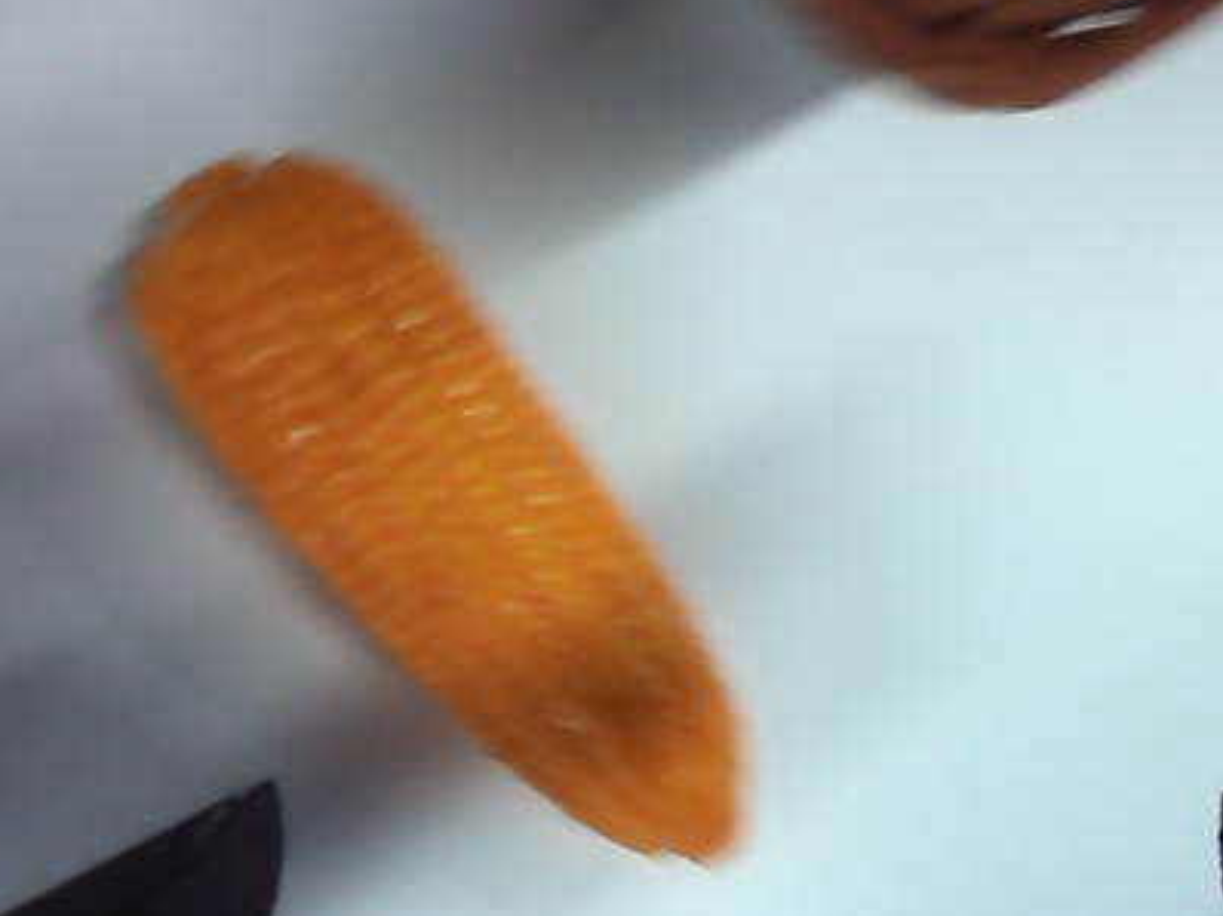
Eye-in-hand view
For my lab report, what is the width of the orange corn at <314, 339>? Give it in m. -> 0.041 m.
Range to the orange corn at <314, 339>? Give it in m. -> 0.201 m.
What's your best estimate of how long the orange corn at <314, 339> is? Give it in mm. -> 126 mm.
